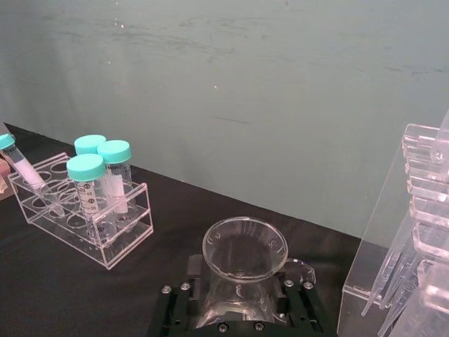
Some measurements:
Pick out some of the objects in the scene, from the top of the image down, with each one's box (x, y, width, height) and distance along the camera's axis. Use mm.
1. clear acrylic pipette stand: [338, 114, 111, 223]; 159 mm
2. clear test tube rack: [8, 153, 146, 117]; 312 mm

